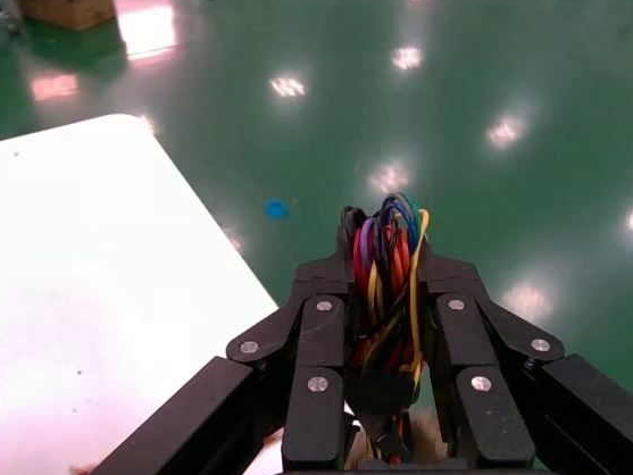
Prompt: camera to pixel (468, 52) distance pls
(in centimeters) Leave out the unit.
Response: 251.0

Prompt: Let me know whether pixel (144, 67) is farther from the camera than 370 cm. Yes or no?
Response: No

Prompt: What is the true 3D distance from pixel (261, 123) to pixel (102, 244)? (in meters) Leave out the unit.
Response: 1.374

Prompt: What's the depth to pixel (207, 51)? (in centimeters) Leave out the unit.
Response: 230.9

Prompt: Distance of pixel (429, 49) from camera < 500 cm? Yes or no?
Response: Yes

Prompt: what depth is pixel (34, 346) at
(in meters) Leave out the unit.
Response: 0.552

